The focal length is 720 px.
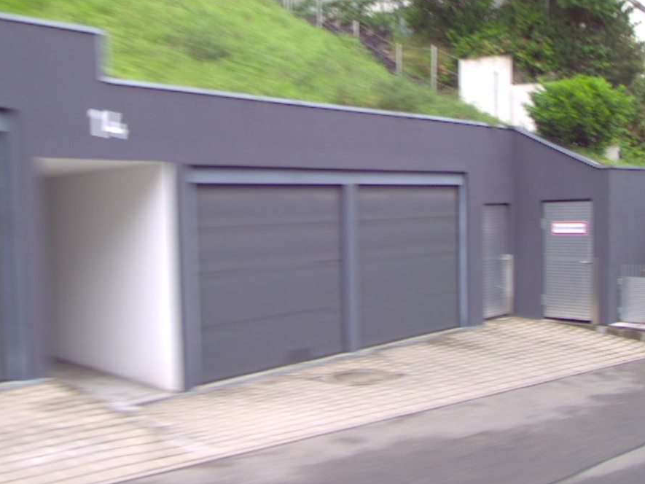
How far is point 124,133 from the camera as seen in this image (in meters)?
7.32

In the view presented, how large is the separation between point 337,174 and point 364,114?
961mm

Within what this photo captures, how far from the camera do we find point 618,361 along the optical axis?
374 inches

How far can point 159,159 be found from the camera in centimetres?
782

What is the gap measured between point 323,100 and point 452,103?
142 inches

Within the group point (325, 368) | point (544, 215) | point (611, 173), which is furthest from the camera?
point (544, 215)

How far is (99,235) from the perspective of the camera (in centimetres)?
889

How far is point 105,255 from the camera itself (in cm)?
883

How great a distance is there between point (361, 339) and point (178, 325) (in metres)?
3.17

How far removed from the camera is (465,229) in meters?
11.9

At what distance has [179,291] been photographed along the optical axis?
7794mm

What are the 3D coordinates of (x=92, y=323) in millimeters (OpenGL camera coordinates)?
(-2993, -1015, -9157)

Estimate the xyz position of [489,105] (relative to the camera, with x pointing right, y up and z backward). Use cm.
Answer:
(331, 263, -1485)

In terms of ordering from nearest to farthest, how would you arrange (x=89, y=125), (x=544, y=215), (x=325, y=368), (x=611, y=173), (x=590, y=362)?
(x=89, y=125), (x=325, y=368), (x=590, y=362), (x=611, y=173), (x=544, y=215)

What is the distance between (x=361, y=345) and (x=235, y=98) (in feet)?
12.5

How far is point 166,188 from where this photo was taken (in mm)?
7847

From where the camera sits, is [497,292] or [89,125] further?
[497,292]

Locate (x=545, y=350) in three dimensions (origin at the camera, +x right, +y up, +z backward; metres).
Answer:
(2.97, -1.41, -9.95)

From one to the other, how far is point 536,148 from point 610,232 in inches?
73.3

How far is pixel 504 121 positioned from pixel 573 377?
18.2ft

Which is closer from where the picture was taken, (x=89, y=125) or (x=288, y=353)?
(x=89, y=125)

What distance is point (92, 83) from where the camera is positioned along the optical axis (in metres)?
7.03
